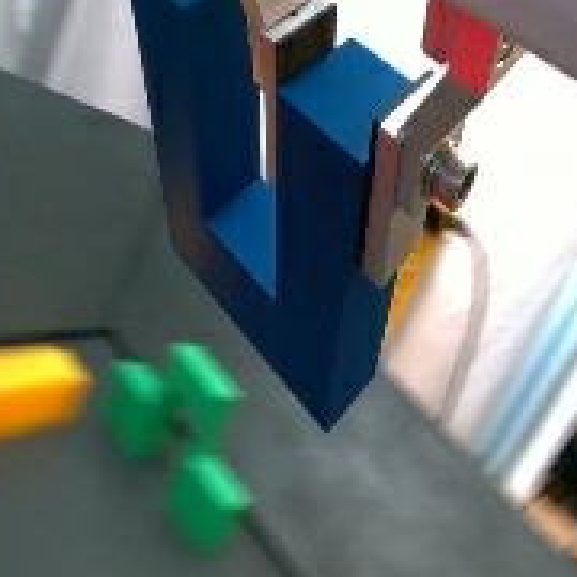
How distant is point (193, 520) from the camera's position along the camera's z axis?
45.0 centimetres

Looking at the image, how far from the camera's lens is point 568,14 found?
0.07 meters

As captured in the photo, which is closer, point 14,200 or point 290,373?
point 290,373

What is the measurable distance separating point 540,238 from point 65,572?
53.0 cm

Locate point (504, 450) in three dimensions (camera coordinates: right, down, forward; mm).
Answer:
(252, 142, 570)

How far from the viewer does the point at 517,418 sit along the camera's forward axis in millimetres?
566

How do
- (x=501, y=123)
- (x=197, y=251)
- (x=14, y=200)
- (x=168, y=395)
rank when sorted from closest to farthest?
(x=197, y=251) → (x=168, y=395) → (x=14, y=200) → (x=501, y=123)

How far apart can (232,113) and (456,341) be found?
0.50 meters

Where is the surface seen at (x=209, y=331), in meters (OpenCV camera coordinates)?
(-0.093, 0.039, 0.605)

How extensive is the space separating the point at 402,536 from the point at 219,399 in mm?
218

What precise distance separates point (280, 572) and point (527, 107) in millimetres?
476

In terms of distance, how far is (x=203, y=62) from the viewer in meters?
0.16

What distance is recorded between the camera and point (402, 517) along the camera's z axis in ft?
1.67

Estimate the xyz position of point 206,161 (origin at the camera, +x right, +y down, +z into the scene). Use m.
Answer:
(-0.029, -0.034, 0.182)

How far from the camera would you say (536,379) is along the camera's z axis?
21.90 inches

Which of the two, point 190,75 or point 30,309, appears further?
point 30,309

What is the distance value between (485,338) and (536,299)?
68 millimetres

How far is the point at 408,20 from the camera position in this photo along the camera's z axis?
2.144ft

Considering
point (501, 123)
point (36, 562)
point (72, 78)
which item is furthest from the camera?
point (72, 78)

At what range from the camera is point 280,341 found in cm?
18.2

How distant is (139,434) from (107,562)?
106 millimetres

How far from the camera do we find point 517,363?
0.57 metres

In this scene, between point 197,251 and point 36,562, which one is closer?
point 197,251
